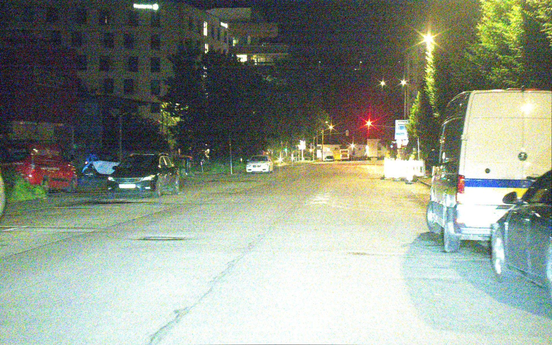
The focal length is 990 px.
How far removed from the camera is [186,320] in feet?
29.7

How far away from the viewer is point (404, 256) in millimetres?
15094

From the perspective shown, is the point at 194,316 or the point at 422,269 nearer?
the point at 194,316

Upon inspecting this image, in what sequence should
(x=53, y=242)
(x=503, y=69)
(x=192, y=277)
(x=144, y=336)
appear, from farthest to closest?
(x=503, y=69) → (x=53, y=242) → (x=192, y=277) → (x=144, y=336)

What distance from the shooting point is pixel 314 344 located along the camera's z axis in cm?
804

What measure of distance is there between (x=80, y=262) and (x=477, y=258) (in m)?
5.97

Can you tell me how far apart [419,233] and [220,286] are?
8.61m

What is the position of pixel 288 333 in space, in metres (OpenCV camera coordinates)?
(0.13, 1.40, 8.45)

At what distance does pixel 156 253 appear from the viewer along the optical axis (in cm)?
1485

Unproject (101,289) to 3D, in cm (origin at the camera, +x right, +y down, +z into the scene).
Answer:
(-194, 134, 1107)

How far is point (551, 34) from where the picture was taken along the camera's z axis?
26968 millimetres

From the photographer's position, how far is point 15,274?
40.4ft

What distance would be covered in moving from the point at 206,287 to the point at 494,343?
3.94 meters

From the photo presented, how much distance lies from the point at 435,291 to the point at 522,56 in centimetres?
2113

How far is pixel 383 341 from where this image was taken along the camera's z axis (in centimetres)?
819

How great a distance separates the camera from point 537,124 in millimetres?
14392

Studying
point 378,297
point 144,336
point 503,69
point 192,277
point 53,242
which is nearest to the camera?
point 144,336

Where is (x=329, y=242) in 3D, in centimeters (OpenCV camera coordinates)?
(98, 127, 1725)

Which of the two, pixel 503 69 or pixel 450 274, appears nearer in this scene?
pixel 450 274

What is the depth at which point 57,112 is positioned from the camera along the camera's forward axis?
2025 inches

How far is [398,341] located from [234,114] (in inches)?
2832

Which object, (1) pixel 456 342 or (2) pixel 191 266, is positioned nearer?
(1) pixel 456 342

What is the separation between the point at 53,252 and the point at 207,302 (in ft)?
17.6
